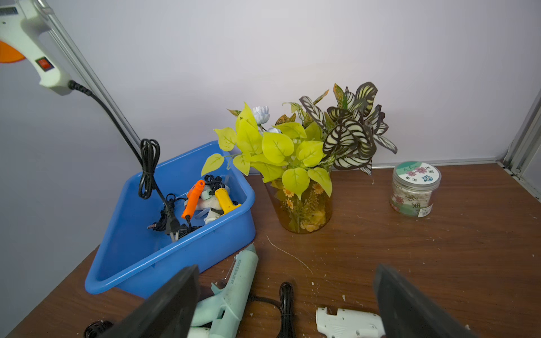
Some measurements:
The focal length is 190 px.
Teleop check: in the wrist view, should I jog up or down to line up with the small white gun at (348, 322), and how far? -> I'd say 23.5 cm down.
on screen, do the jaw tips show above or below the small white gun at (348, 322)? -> The jaw tips appear above the small white gun at (348, 322) in the shot.
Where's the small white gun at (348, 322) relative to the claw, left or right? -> It's right for the small white gun at (348, 322).
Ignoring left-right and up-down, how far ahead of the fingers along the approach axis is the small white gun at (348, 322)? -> That'd be 10.0 cm.
